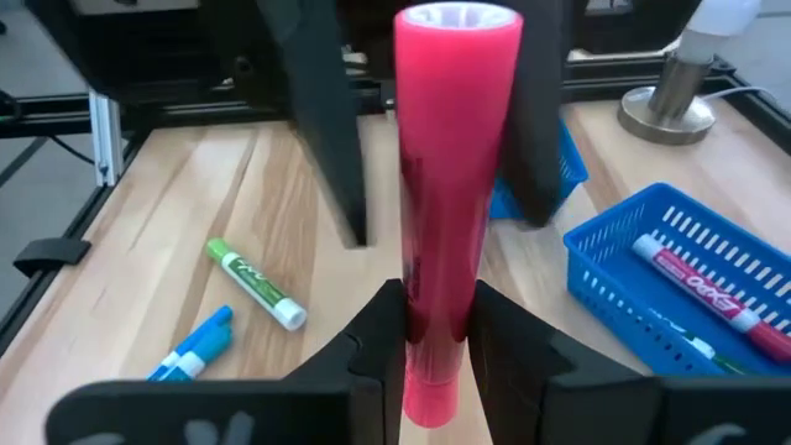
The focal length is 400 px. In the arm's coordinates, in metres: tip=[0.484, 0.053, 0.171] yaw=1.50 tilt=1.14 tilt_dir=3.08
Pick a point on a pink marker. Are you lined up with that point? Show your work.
Pink marker: pixel (448, 186)
Where the gripper would land, going straight down: (436, 292)
Gap right in the picture ≈ -0.002 m
Gap up in the picture ≈ -0.013 m, ignoring height (the point only appears above the landing spot because of the viewpoint)
Picture right, in the arm's axes = (cos(yaw), sin(yaw)) = (cos(1.50), sin(1.50)) = (0.071, 0.997)
Picture up, in the arm's axes = (-sin(yaw), cos(yaw)) = (-0.997, 0.071)
Move = gap right * picture right + gap up * picture up = -0.002 * (0.071, 0.997) + (-0.013) * (-0.997, 0.071) = (0.013, -0.003) m
Target = tip + move = (0.484, 0.053) + (0.013, -0.003) = (0.497, 0.050) m
Distance to move = sqrt(0.013^2 + (-0.003)^2) = 0.013 m
Lined up (within 0.02 m)? 0.013 < 0.02, so yes
